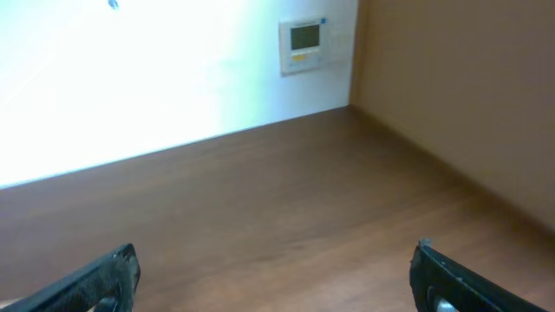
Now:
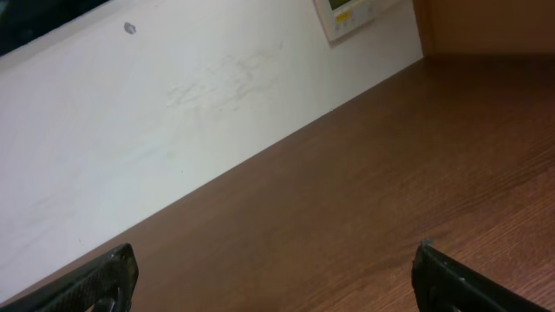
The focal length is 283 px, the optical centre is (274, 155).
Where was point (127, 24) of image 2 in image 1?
[111, 0]
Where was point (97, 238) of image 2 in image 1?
[19, 177]
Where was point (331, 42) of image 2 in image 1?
[283, 73]
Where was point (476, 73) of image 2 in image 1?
[370, 137]
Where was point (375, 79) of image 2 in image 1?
[307, 110]
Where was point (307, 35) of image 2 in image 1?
[266, 62]
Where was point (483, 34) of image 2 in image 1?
[385, 110]
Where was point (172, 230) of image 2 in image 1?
[104, 190]
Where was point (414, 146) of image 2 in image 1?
[310, 180]
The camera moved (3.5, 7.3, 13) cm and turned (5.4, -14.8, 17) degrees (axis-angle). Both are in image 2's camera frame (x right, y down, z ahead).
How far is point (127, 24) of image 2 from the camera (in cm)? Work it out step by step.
In image 1: (111, 0)
Lens distortion: small
With the camera's turn undone = (111, 0) rotated by (-5.4, 14.8, -17) degrees = (173, 84)
Shift in y = 84 − 24 = 60 px
Pixels from centre = 84 − 155 = -71 px
Depth = (focal length × move down − pixels from centre × move ahead) / shift = (283 × 7.3 − (-71) × 13) / 60 = (2065.9 − (-923)) / 60 = 2988.9 / 60 = 49.8 cm
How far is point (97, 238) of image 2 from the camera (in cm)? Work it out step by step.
In image 1: (19, 177)
Lens distortion: small
With the camera's turn undone = (19, 177) rotated by (-5.4, 14.8, -17) degrees = (142, 252)
Shift in x = 142 − 97 = 45 px
Pixels from centre = 142 − 274 = -132 px
Depth = (focal length × move right − pixels from centre × move ahead) / shift = (283 × 3.5 − (-132) × 13) / 45 = (990.5 − (-1716)) / 45 = 2706.5 / 45 = 60.1 cm
